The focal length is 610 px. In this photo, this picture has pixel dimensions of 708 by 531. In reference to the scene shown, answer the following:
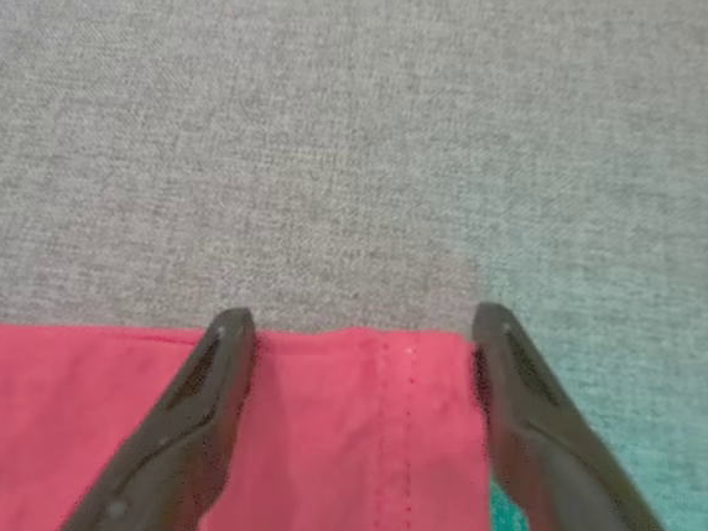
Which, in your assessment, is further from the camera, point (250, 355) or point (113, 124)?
point (113, 124)

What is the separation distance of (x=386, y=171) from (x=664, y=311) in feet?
0.207

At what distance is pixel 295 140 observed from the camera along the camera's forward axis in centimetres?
13.8

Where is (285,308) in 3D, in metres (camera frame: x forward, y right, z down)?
(0.120, -0.014, 0.009)

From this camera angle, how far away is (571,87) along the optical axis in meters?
0.140

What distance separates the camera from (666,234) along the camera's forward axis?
125 mm

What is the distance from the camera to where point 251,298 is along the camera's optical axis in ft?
0.395

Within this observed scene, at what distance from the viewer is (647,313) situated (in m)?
0.117

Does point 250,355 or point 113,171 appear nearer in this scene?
point 250,355

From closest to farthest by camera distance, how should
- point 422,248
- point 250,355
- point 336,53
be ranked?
point 250,355
point 422,248
point 336,53

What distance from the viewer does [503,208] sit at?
5.13 inches

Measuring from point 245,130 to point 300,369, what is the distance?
0.200ft

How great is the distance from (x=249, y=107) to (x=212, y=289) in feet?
0.156

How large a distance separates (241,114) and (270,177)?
0.062 feet

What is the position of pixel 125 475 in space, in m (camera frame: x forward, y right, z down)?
(0.073, -0.028, 0.026)

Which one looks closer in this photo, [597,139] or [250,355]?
[250,355]

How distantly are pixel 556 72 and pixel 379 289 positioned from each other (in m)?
0.068

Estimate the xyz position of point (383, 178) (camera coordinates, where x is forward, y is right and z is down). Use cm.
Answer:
(13.4, 0.6, -1.9)

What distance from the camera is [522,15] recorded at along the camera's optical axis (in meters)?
0.149

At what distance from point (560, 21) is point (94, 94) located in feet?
0.371

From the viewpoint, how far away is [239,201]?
131 mm

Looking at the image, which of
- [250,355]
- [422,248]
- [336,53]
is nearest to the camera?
[250,355]

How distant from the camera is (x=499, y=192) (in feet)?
0.433
